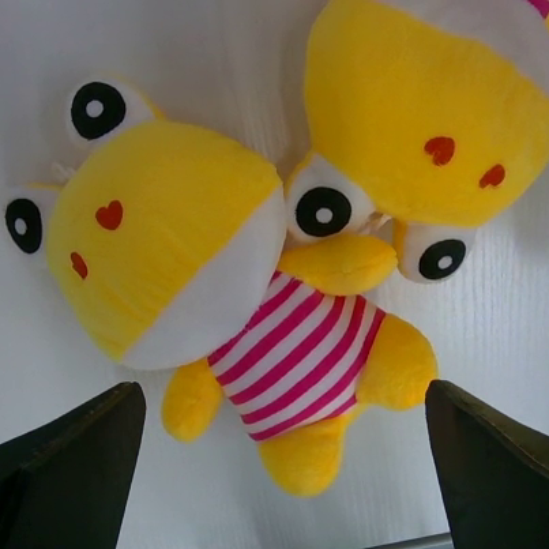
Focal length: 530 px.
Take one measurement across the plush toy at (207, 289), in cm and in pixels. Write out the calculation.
Real span ~ 15.9 cm
Endpoints: (61, 188), (373, 404)
Span in pixels = sqrt((373 - 61)**2 + (404 - 188)**2) = 379 px
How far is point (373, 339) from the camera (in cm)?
23.7
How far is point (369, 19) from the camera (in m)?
0.188
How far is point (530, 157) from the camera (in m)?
0.210
